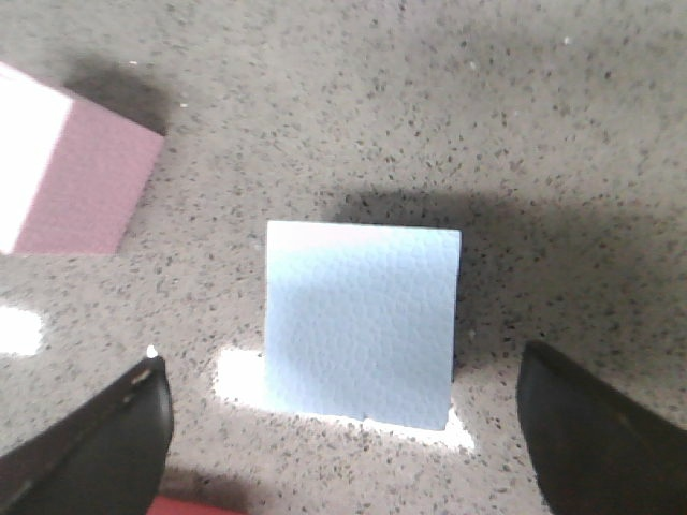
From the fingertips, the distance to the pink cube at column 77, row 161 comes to 14.2 centimeters.
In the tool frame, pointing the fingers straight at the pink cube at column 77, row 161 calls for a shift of 10.0 centimeters to the left and 3.1 centimeters up.
